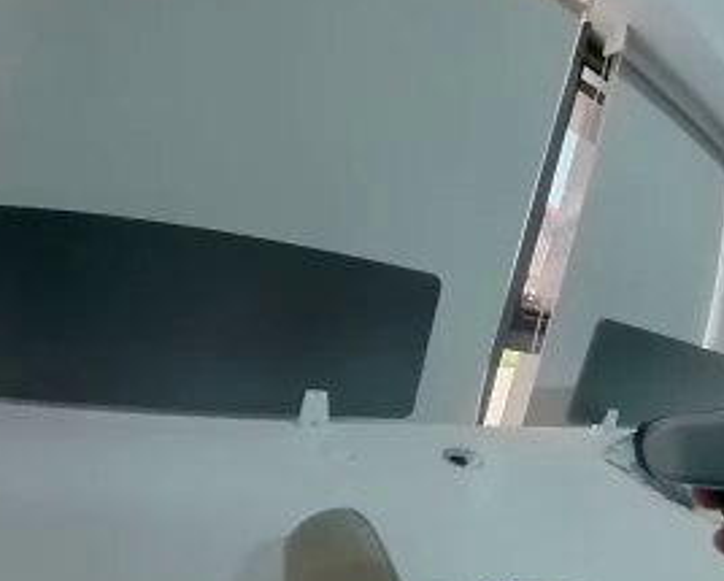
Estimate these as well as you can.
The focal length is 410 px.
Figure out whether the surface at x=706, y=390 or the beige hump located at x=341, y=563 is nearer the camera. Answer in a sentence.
Of the two, the beige hump located at x=341, y=563 and the surface at x=706, y=390, the one nearest the camera is the beige hump located at x=341, y=563.
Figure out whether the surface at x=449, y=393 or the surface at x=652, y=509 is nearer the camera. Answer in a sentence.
Of the two, the surface at x=652, y=509 and the surface at x=449, y=393, the one nearest the camera is the surface at x=652, y=509.
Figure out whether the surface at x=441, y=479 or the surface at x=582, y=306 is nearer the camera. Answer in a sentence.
Of the two, the surface at x=582, y=306 and the surface at x=441, y=479, the one nearest the camera is the surface at x=441, y=479.
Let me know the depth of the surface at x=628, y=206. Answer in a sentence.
The surface at x=628, y=206 has a depth from the camera of 977 mm.
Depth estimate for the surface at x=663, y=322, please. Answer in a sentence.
From the look of it, the surface at x=663, y=322 is 1106 mm from the camera.
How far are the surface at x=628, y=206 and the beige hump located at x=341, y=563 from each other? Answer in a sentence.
The segment joining the surface at x=628, y=206 and the beige hump located at x=341, y=563 has a length of 1124 mm.
